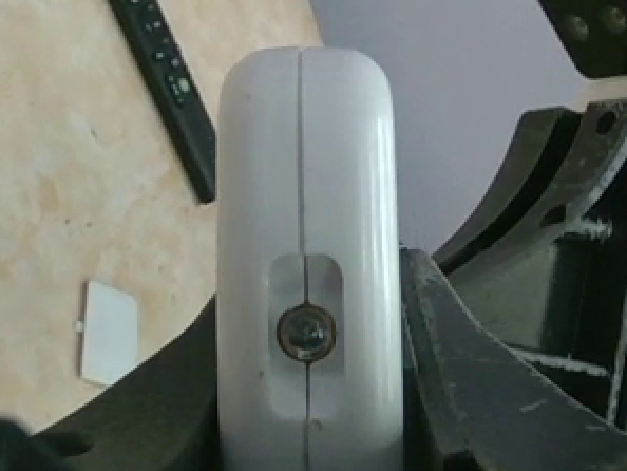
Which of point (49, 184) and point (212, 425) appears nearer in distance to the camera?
point (212, 425)

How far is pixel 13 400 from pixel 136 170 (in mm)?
163

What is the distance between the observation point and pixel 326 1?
87.5 cm

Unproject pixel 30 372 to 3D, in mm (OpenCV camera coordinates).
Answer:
(-123, 59, 409)

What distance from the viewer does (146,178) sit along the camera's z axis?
0.522 meters

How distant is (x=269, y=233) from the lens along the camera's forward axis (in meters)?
0.084

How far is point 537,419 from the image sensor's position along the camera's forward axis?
89 mm

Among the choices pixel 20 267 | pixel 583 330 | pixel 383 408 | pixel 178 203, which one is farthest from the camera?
pixel 178 203

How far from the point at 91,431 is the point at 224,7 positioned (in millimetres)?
618

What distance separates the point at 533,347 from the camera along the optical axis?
0.255 m

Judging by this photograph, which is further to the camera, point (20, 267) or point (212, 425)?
point (20, 267)

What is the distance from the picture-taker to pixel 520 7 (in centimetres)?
80.8

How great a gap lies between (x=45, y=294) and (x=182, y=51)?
22.8 cm

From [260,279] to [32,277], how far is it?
36.1cm

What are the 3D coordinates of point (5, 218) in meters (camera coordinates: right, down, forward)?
(-0.139, -0.008, 0.418)

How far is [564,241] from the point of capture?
25.3 centimetres

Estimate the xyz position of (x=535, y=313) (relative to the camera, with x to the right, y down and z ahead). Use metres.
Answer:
(0.062, 0.021, 0.254)

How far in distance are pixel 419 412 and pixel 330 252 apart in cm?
2.2

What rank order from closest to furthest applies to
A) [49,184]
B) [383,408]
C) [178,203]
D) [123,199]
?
[383,408] < [49,184] < [123,199] < [178,203]

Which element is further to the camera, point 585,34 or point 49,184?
point 49,184

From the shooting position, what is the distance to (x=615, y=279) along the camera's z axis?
0.252 meters

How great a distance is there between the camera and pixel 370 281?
0.276 ft
